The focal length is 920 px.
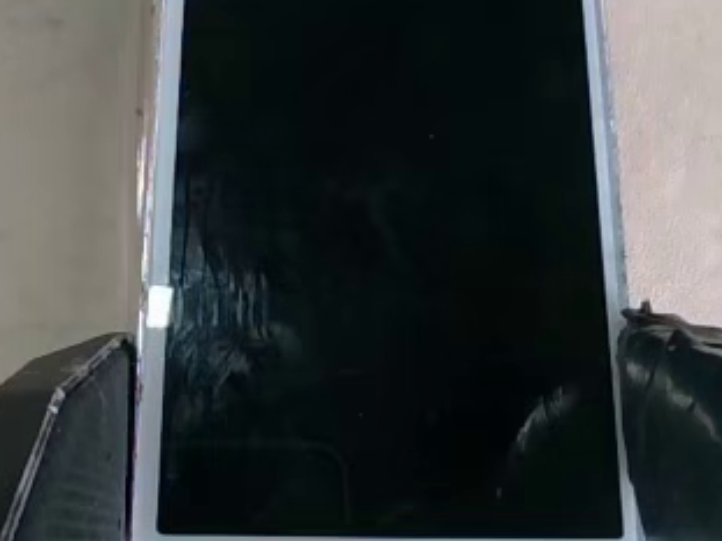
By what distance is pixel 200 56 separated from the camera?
10.9 cm

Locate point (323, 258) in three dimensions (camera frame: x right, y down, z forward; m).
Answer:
(-0.004, -0.001, 0.103)

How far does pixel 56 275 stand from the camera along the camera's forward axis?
0.111 metres

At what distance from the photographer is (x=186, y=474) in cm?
9.4

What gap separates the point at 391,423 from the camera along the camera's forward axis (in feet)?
0.322

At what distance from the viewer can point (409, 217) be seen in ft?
0.345

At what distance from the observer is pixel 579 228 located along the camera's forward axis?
0.108 m

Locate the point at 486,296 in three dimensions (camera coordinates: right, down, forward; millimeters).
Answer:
(14, 3, 104)

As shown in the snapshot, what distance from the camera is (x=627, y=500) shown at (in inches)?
3.88

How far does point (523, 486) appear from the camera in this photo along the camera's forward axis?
98 millimetres

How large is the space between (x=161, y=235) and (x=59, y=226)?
0.018m

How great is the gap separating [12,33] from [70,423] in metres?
0.063

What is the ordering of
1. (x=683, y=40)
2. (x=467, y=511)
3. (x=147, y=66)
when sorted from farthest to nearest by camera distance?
(x=683, y=40) > (x=147, y=66) > (x=467, y=511)

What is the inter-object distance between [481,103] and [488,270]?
21mm

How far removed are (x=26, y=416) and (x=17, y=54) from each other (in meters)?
0.061

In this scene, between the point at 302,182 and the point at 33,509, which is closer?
the point at 33,509

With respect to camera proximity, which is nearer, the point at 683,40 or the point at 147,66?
the point at 147,66

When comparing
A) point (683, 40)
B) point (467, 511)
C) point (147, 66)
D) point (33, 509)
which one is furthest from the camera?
point (683, 40)

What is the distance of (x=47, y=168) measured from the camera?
0.113 meters

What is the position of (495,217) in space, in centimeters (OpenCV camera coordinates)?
(1.5, -0.6, 10.7)

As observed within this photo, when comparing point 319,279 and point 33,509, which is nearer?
point 33,509

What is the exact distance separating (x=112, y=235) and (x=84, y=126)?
0.015m

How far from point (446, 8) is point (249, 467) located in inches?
2.37
